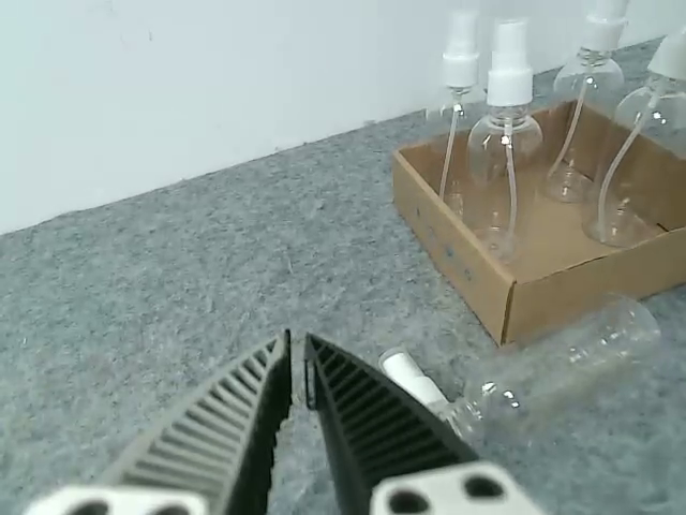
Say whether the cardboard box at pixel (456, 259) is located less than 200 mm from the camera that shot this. nope
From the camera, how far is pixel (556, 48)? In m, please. 0.477 m
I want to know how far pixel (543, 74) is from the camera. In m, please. 0.481 m
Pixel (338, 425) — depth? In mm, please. 97 mm
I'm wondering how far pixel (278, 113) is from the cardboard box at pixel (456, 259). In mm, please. 238 mm
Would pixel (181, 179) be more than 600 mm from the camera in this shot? nope
